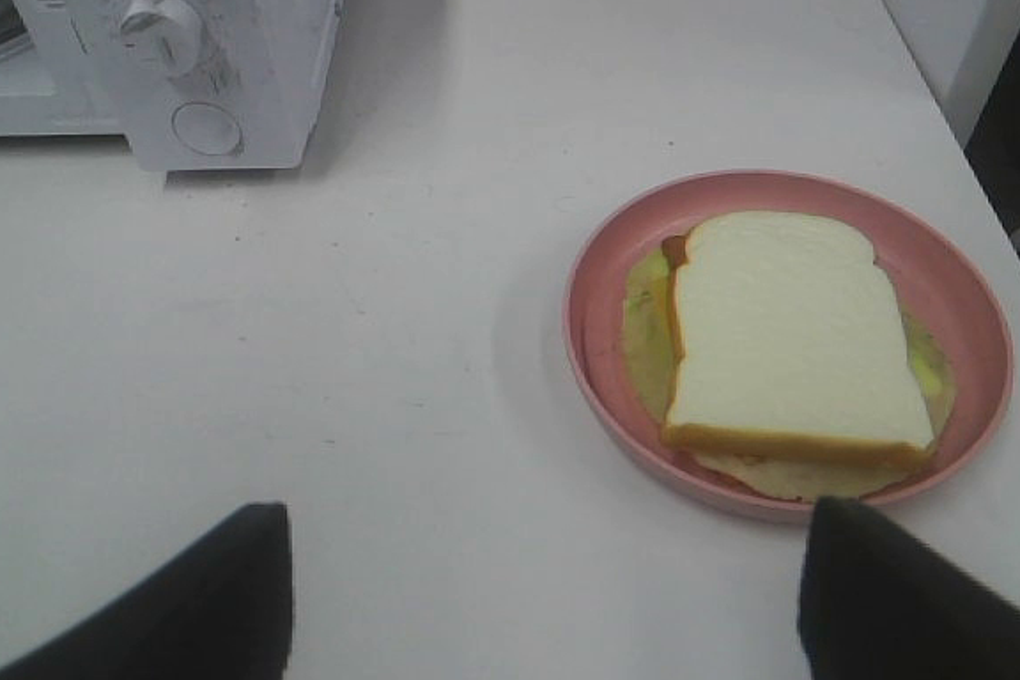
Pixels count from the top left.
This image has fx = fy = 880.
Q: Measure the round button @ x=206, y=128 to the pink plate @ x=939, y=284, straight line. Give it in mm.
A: The vector from the round button @ x=206, y=128 to the pink plate @ x=939, y=284 has a length of 399 mm.
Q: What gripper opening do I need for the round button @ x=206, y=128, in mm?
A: Width-wise, the round button @ x=206, y=128 comes in at 36 mm.
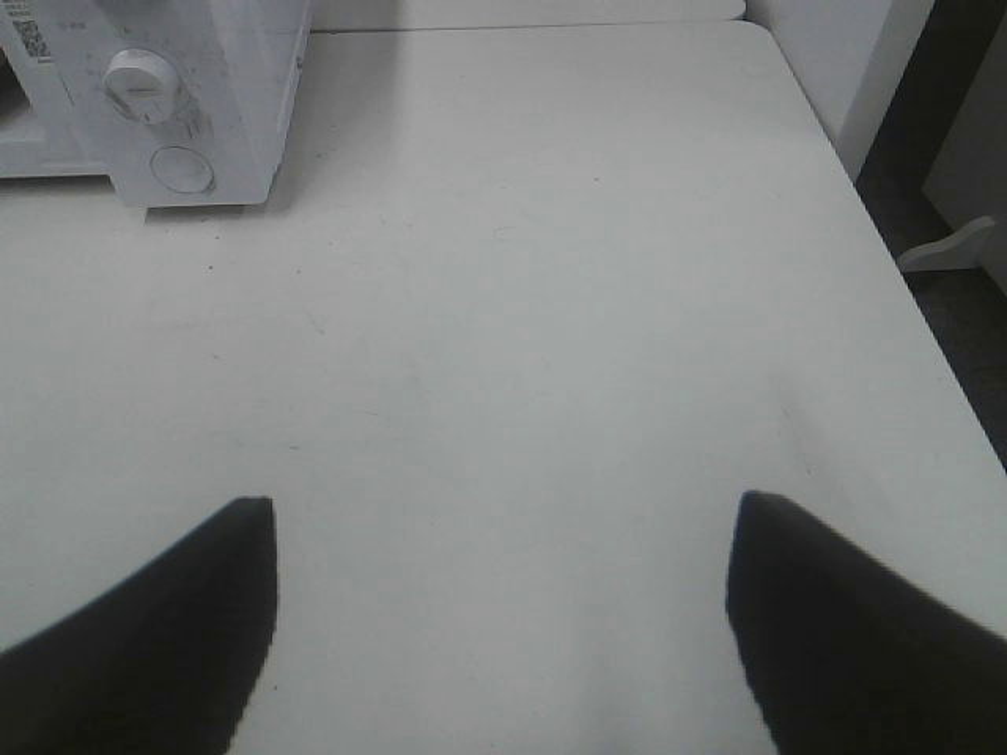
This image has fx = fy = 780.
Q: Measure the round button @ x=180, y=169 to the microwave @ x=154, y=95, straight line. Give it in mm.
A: The vector from the round button @ x=180, y=169 to the microwave @ x=154, y=95 has a length of 64 mm.
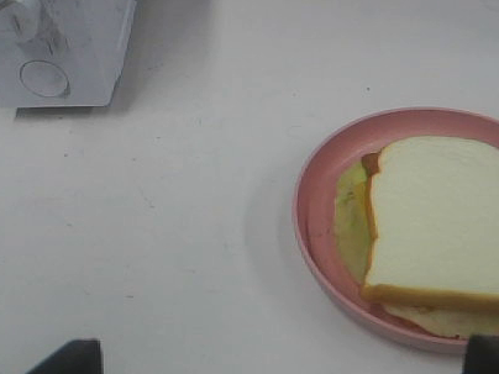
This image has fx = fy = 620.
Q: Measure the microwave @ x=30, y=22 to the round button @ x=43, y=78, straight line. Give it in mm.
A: The vector from the microwave @ x=30, y=22 to the round button @ x=43, y=78 has a length of 63 mm.
